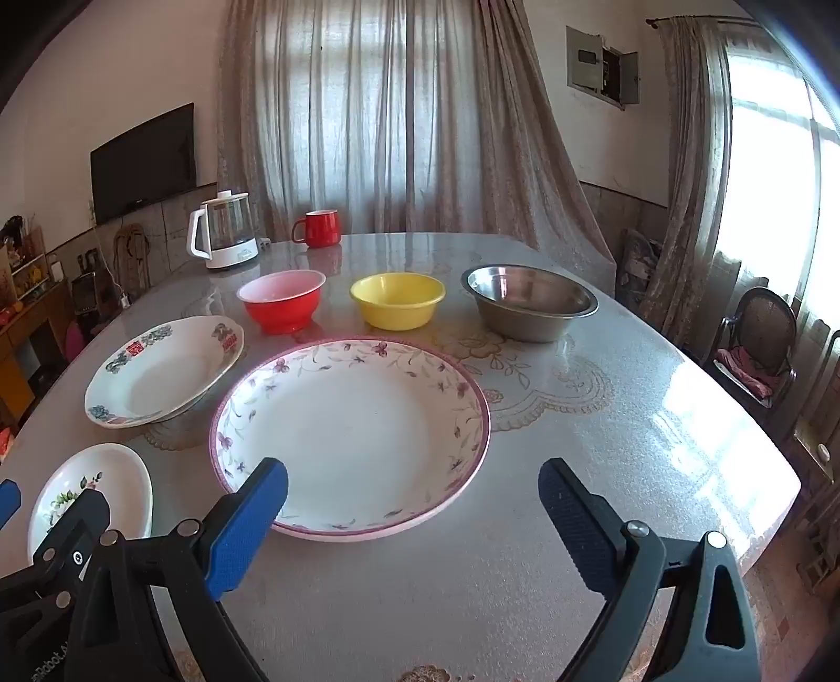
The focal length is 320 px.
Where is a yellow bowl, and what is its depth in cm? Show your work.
Location: (395, 306)
Endpoints: (356, 301), (439, 301)
Span in pixels = 439 − 356 = 83 px
Actual span ≈ 9.2 cm
Depth = focal length × actual span ÷ span in pixels = 320 × 9.2 ÷ 83 = 35.5 cm
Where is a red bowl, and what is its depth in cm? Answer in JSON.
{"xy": [281, 301], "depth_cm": 32.7}
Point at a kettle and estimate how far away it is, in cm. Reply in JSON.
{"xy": [229, 237], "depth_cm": 59.6}
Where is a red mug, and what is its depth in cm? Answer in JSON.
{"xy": [322, 228], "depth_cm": 69.4}
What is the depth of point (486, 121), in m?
1.386
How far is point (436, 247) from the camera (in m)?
0.712
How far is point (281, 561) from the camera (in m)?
0.151
